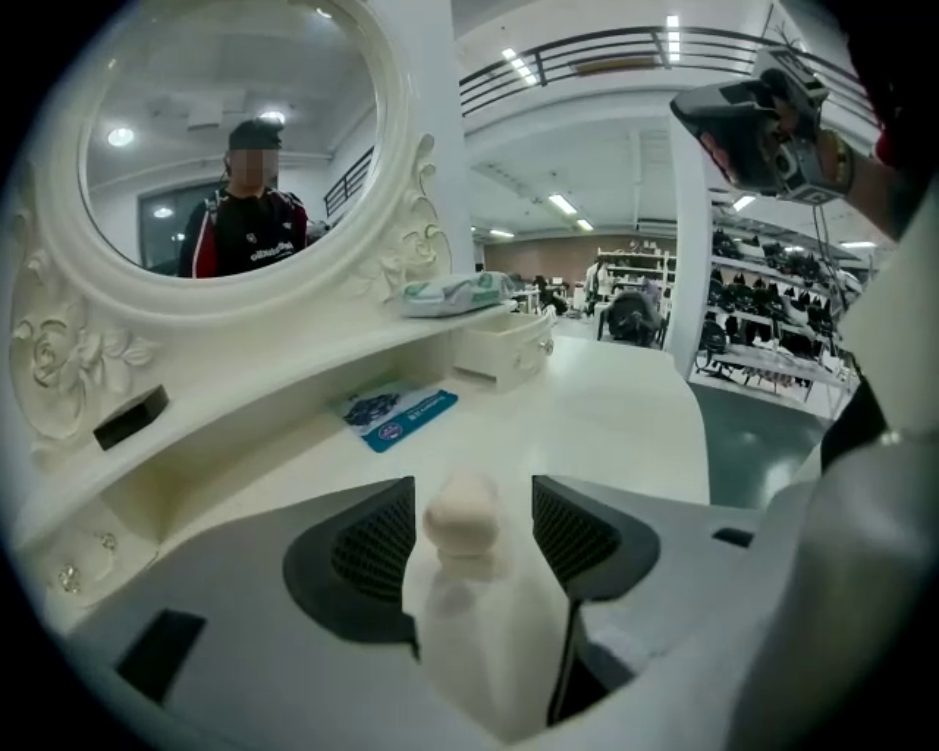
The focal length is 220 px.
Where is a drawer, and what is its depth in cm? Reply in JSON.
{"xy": [506, 348], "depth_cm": 25.8}
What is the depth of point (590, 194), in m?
3.144
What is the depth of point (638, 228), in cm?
408.5
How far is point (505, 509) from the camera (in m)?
0.131
